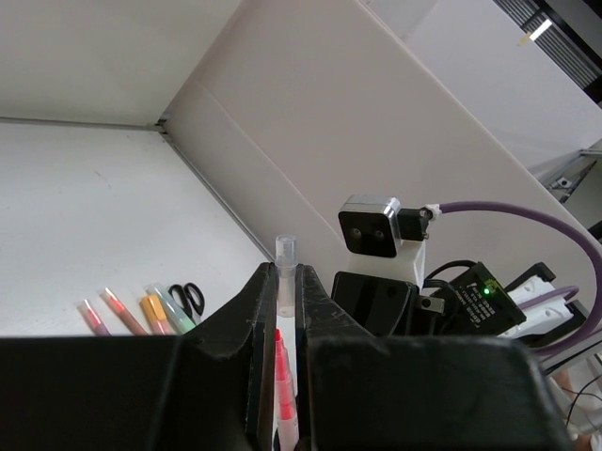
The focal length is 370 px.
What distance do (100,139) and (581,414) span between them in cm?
126.8

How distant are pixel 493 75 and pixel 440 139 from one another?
1441 mm

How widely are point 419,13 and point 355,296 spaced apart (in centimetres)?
211.0

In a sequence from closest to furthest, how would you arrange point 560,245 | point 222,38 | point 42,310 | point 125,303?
1. point 42,310
2. point 125,303
3. point 560,245
4. point 222,38

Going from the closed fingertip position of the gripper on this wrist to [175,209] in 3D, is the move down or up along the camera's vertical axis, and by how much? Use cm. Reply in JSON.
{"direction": "up", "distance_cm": 5.9}

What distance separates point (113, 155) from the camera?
71.9 cm

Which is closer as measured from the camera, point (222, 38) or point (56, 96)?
point (56, 96)

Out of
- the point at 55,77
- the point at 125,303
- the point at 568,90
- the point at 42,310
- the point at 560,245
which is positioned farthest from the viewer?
the point at 568,90

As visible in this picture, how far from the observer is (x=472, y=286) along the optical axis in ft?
0.96

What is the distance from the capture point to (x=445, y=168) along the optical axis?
0.77 metres

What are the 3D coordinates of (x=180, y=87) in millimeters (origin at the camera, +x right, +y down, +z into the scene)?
(-294, -341, 872)

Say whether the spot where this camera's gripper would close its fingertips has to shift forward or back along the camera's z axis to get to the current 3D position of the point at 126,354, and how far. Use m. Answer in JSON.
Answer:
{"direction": "back", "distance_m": 0.116}

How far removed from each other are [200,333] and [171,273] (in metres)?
0.58

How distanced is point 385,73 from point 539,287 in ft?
1.70

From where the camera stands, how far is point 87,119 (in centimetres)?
73.9

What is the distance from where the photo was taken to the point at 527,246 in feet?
2.49

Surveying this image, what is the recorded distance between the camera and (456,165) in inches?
30.01

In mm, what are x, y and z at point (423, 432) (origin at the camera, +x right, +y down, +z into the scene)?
(10, 16, 29)

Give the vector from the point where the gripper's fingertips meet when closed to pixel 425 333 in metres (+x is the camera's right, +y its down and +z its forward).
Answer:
(0.091, 0.056, 0.108)

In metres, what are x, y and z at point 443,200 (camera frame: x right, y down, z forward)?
(0.300, -0.065, 0.789)

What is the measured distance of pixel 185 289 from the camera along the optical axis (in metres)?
0.61

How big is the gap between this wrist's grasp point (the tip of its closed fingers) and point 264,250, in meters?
0.76

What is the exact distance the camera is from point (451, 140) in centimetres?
75.4

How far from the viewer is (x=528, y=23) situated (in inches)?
118.07

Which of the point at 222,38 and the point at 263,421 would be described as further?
the point at 222,38

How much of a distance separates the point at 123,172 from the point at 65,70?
190 millimetres

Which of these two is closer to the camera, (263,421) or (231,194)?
(263,421)
